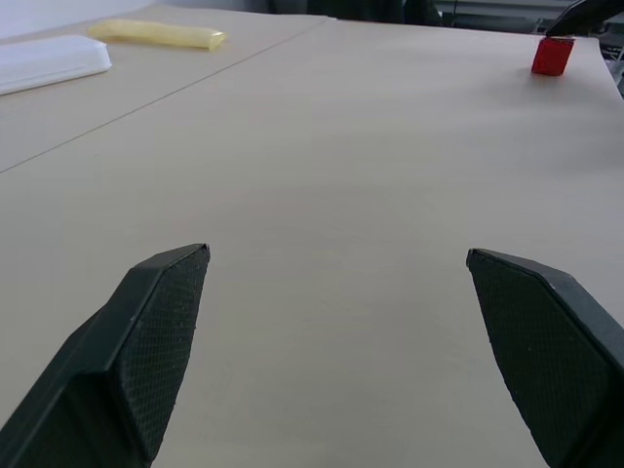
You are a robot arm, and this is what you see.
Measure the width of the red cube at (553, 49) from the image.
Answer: Probably around 3 centimetres.
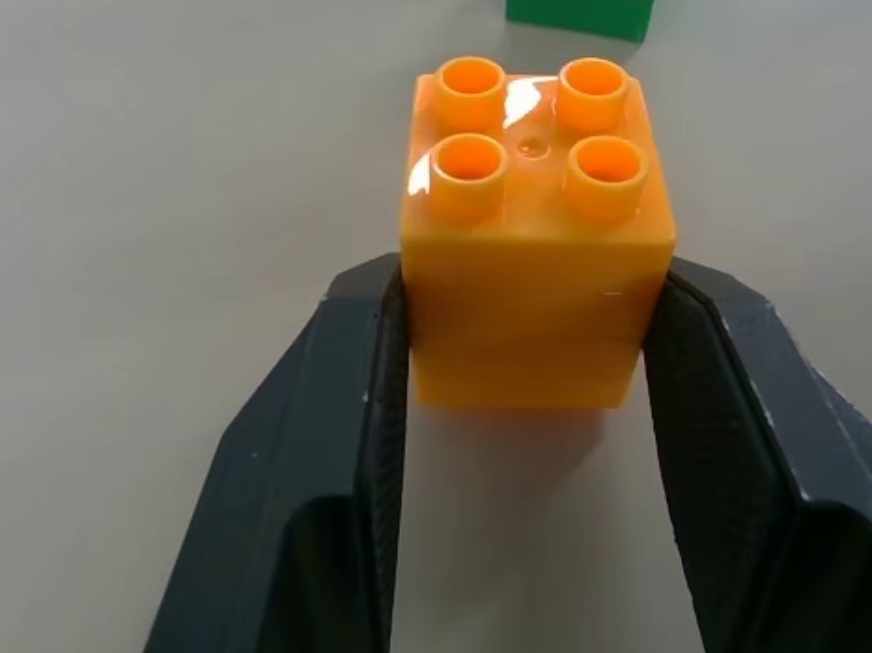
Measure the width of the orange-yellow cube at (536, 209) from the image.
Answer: Probably around 3 centimetres.
